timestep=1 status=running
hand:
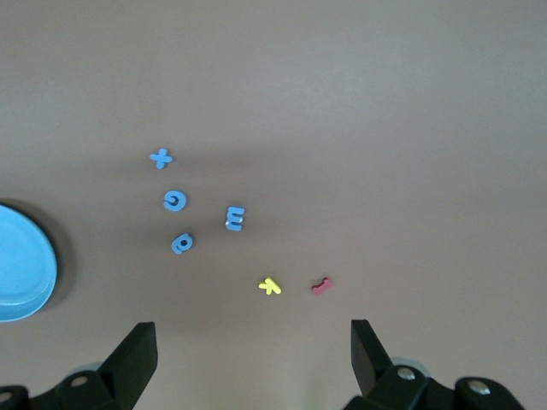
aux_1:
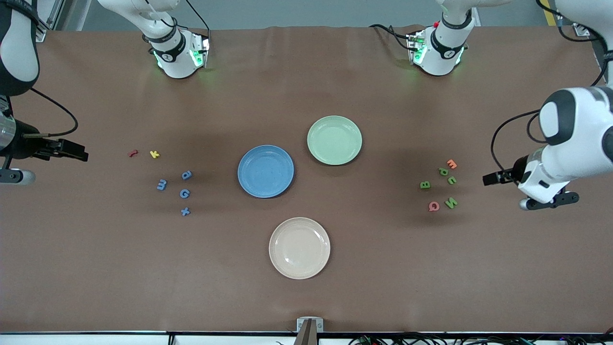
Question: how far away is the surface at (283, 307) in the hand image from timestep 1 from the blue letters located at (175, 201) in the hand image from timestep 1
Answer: Approx. 248 mm

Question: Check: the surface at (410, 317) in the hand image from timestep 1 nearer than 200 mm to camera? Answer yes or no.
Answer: No

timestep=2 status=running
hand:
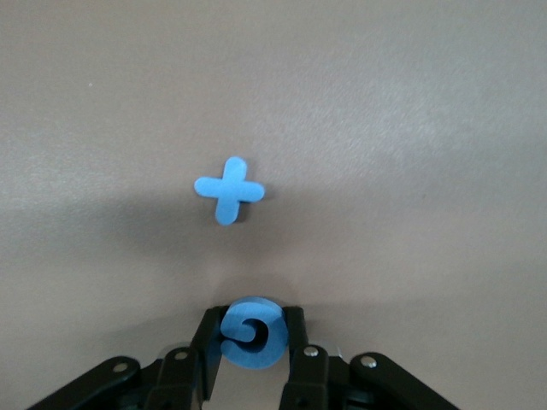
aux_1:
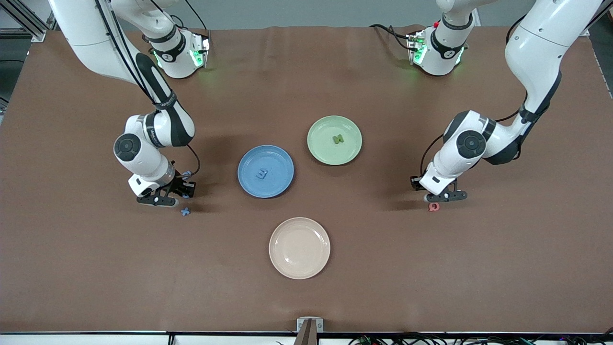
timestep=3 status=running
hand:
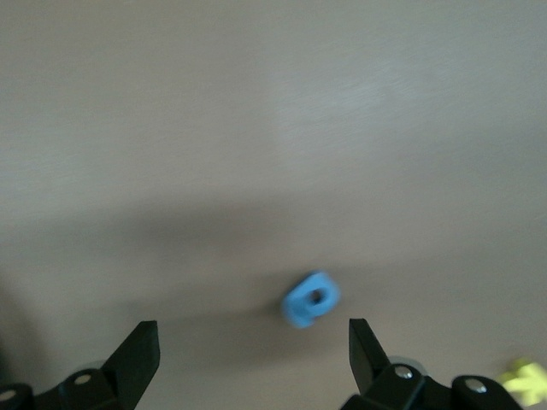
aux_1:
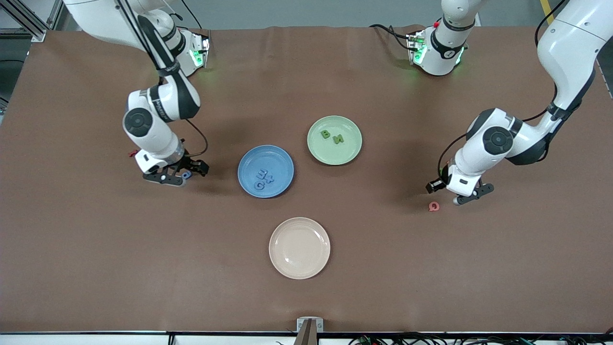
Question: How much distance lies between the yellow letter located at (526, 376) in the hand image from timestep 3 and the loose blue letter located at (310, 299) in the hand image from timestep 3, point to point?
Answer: Approx. 148 mm

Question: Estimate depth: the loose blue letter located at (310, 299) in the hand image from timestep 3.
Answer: Approx. 205 mm

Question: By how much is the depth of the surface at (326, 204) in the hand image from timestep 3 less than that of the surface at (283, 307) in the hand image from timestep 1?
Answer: 352 mm

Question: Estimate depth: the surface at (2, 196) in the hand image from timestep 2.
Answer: Approx. 157 mm

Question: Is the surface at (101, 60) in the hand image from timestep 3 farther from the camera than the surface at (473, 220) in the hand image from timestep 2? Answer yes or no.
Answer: Yes

